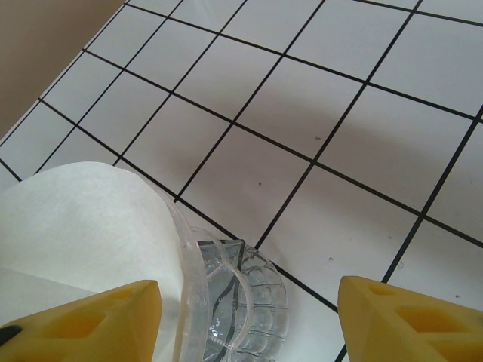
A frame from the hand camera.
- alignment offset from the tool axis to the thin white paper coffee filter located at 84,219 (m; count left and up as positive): (0.064, 0.008)
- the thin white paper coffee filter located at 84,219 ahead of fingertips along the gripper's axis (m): 0.030
